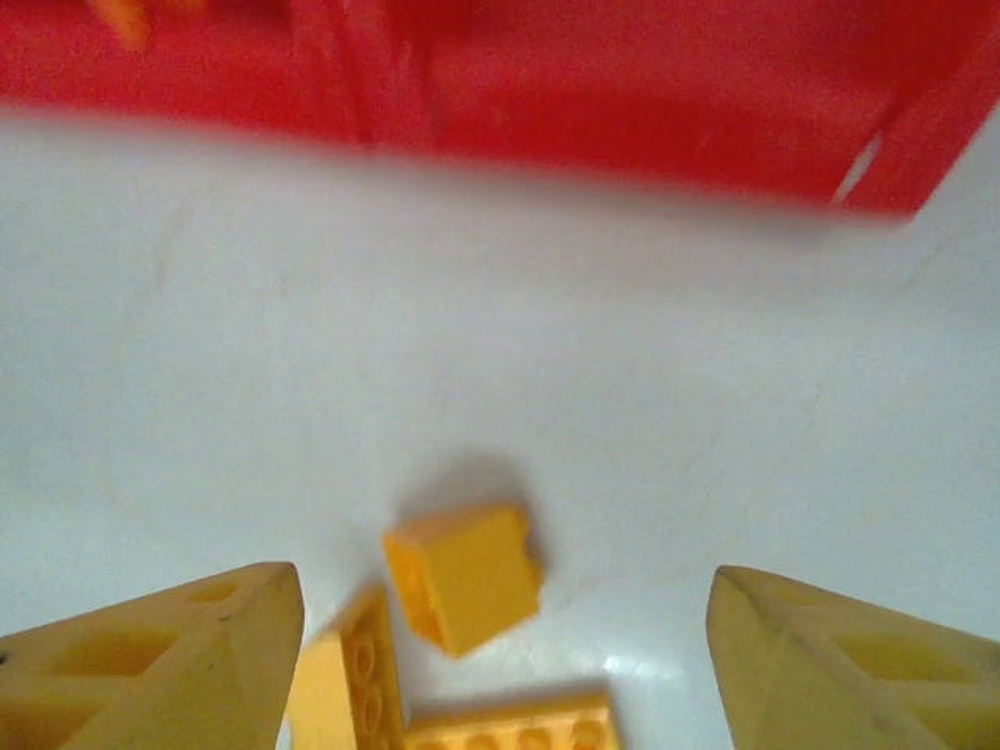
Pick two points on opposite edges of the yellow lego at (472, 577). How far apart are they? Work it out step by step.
Real size: about 4.1 cm
Edge pixels: (399, 596), (535, 562)
Size in pixels = sqrt((535 - 399)^2 + (596 - 562)^2) = 140 px
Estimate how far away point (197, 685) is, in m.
0.065
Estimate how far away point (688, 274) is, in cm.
16.3
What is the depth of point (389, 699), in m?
0.184
